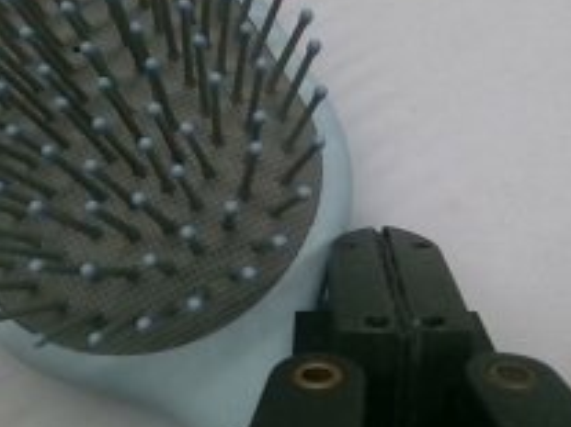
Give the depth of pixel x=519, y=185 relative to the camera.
About 12.3 centimetres
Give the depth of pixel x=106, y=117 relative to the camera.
About 9.4 centimetres
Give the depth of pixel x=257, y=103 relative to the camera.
About 9.3 centimetres
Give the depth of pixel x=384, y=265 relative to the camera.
About 9.0 centimetres
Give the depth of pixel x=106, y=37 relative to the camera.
About 9.8 centimetres
